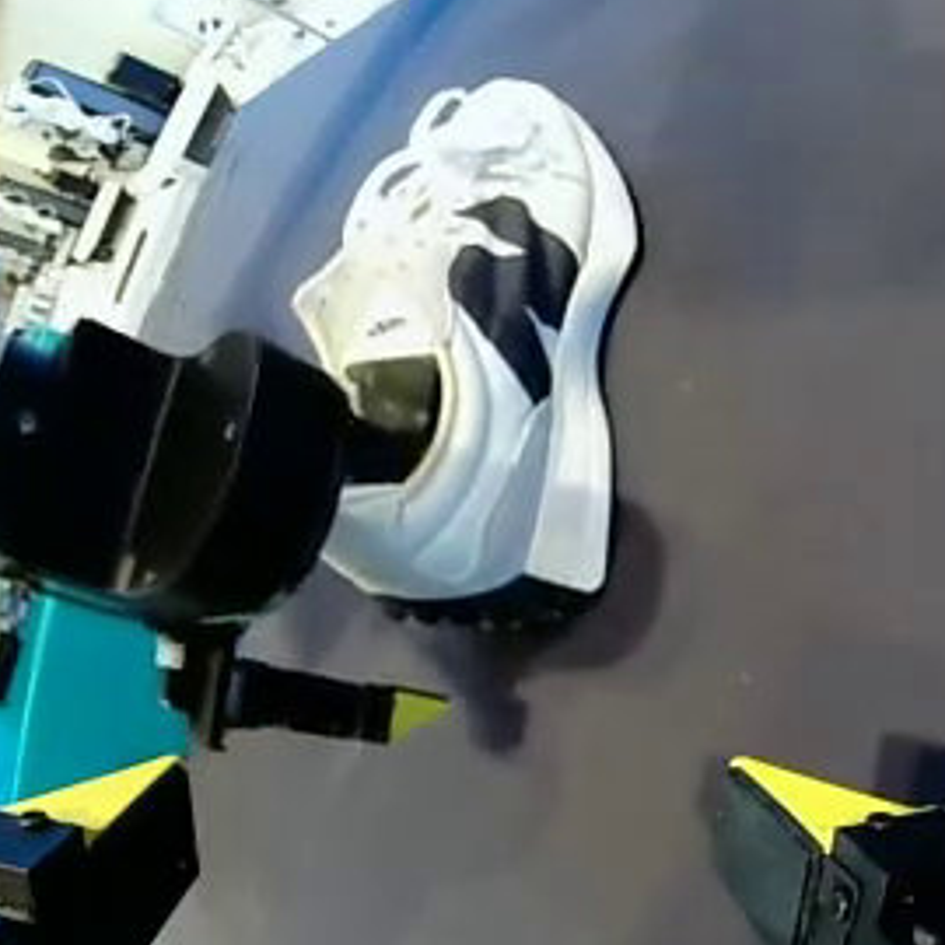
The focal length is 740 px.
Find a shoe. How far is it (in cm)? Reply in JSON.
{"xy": [460, 309], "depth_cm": 27.6}
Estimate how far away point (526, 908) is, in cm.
27.1
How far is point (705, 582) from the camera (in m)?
0.259
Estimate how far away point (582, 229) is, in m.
0.313
